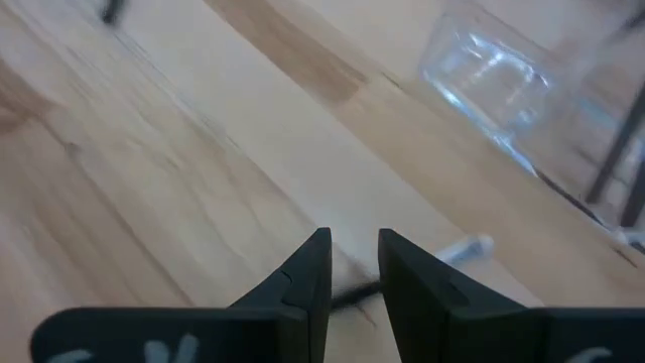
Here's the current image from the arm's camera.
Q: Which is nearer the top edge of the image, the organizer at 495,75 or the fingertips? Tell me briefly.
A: The organizer at 495,75 is nearer the top of the image than the fingertips.
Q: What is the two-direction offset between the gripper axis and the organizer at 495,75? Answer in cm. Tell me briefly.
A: It needs 8 cm right and 5 cm up.
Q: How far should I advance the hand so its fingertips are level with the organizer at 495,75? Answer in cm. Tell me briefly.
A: 9 cm more.
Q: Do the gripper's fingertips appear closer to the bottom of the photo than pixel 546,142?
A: Yes.
